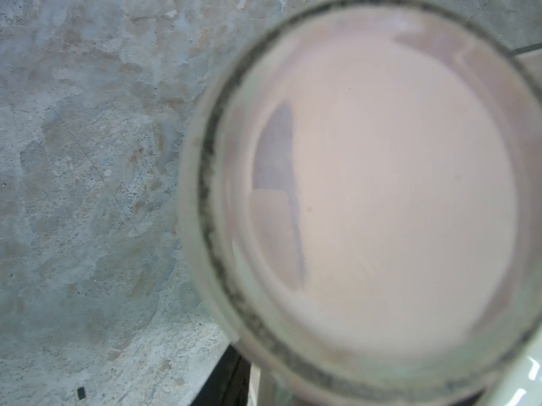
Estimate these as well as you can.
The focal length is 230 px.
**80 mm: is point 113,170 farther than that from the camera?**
yes

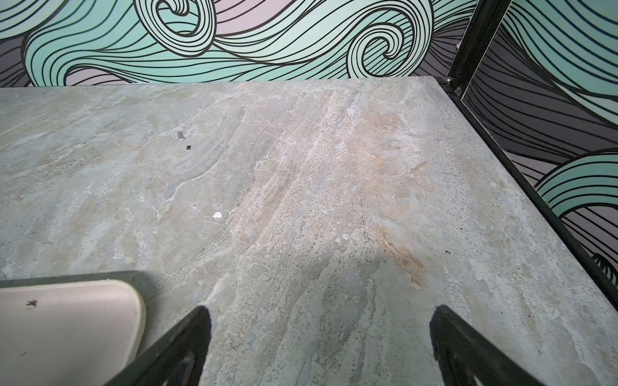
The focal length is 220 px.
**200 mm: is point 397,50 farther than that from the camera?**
yes

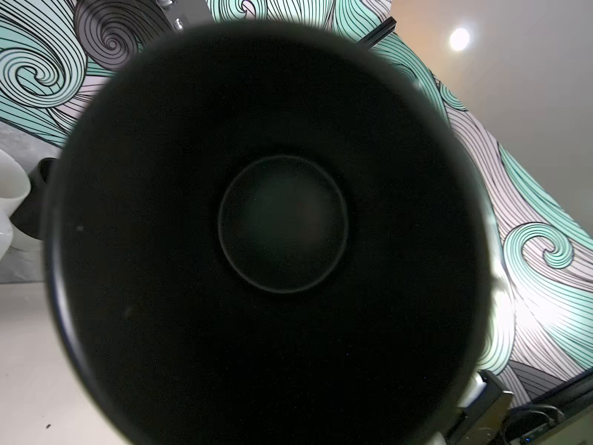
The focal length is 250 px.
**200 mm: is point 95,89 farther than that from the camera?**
yes

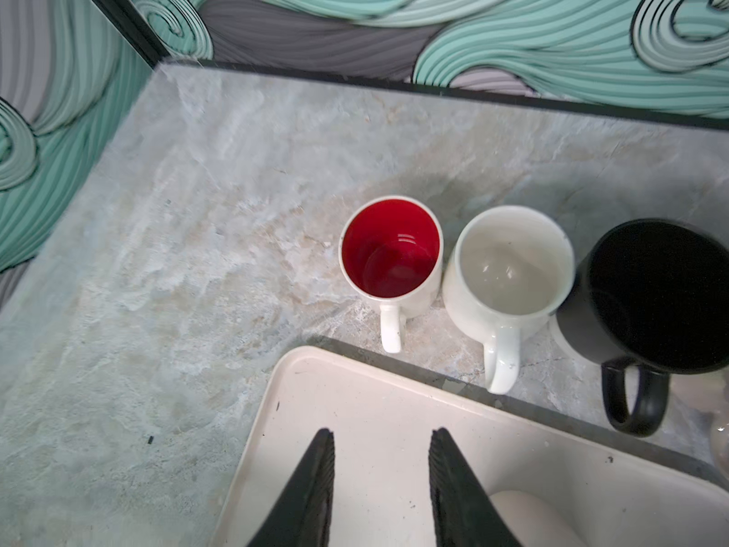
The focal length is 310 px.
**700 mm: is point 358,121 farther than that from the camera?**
no

